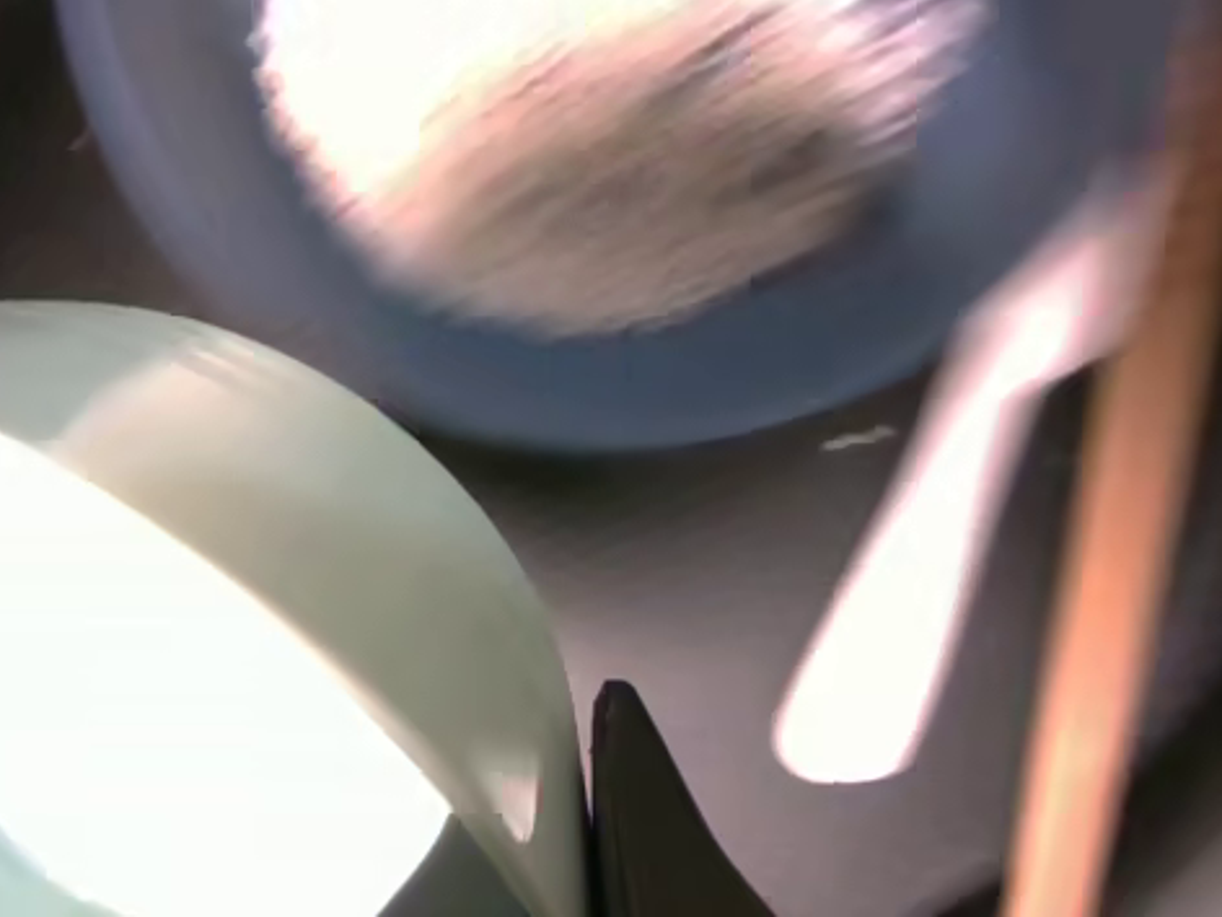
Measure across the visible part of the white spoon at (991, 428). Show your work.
Actual span ≈ 14.5 cm
Endpoints: (820, 780), (1111, 184)
Span in the image = √((1111 − 820)² + (780 − 184)²) = 663 px
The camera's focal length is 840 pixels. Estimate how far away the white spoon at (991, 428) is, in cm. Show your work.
Distance from the camera = focal length × actual span ÷ span in the image = 840 × 14.5 ÷ 663 = 18.4 cm
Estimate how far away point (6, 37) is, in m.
0.209
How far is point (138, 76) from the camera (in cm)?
20.1
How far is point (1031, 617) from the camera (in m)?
0.185
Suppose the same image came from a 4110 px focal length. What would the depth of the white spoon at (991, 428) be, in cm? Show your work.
Distance from the camera = focal length × actual span ÷ span in the image = 4110 × 14.5 ÷ 663 = 89.9 cm
